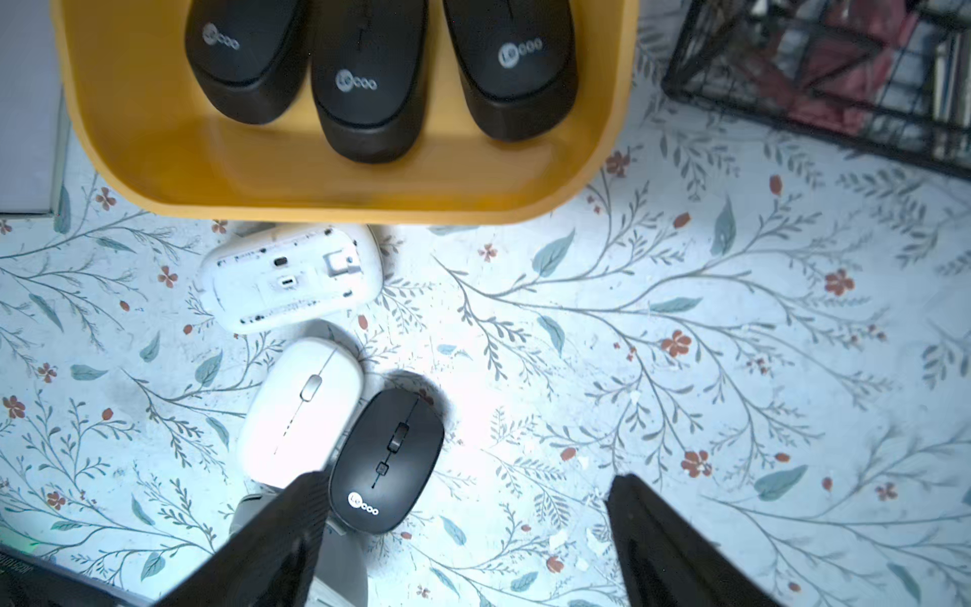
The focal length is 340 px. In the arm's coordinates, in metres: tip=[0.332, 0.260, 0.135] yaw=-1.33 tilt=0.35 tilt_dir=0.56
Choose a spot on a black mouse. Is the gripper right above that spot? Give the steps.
Black mouse: at (388, 456)
Going straight down, the gripper lands at: (494, 353)
Offset right in the picture ~ -0.065 m
Offset up in the picture ~ -0.057 m
Picture right, in the arm's axes = (cos(yaw), sin(yaw)) = (cos(-1.33), sin(-1.33)) = (0.238, -0.971)
Picture up, in the arm's axes = (-sin(yaw), cos(yaw)) = (0.971, 0.238)
Move = offset right * picture right + offset up * picture up = -0.065 * (0.238, -0.971) + (-0.057) * (0.971, 0.238) = (-0.071, 0.050) m
Goal = tip + move = (0.332, 0.260) + (-0.071, 0.050) = (0.261, 0.310) m
Length of the move = sqrt((-0.071)**2 + 0.050**2) = 0.087 m
Lined up (within 0.02 m)? 0.087 >= 0.02, so no
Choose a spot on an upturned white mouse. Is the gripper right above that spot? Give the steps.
Upturned white mouse: at (292, 279)
Going straight down, the gripper lands at: (494, 353)
Offset right in the picture ~ -0.120 m
Offset up in the picture ~ 0.046 m
Picture right, in the arm's axes = (cos(yaw), sin(yaw)) = (cos(-1.33), sin(-1.33)) = (0.238, -0.971)
Picture up, in the arm's axes = (-sin(yaw), cos(yaw)) = (0.971, 0.238)
Move = offset right * picture right + offset up * picture up = -0.120 * (0.238, -0.971) + 0.046 * (0.971, 0.238) = (0.016, 0.127) m
Goal = tip + move = (0.332, 0.260) + (0.016, 0.127) = (0.348, 0.387) m
Length of the move = sqrt(0.016**2 + 0.127**2) = 0.128 m
Lined up (within 0.02 m)? 0.128 >= 0.02, so no
